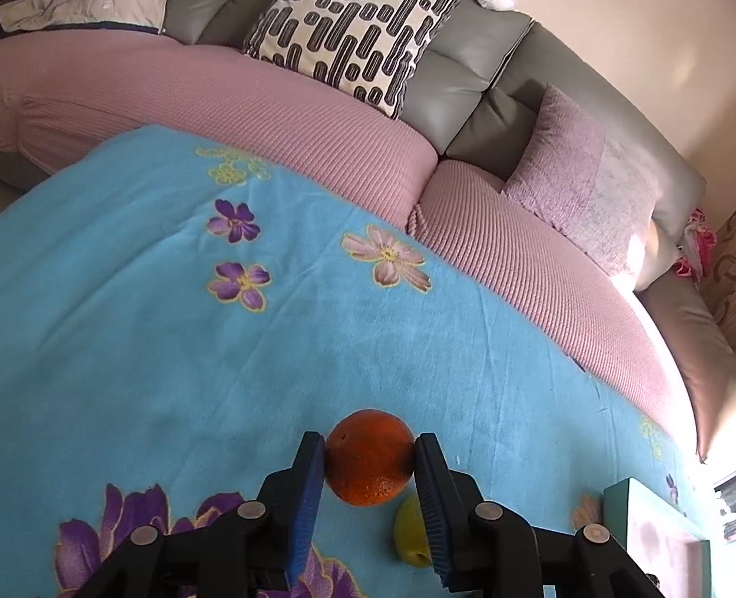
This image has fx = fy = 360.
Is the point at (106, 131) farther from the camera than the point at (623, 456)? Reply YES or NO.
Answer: YES
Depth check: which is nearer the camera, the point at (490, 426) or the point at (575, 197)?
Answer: point at (490, 426)
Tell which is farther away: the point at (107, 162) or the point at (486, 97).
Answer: point at (486, 97)
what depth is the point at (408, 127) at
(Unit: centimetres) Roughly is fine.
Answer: 78
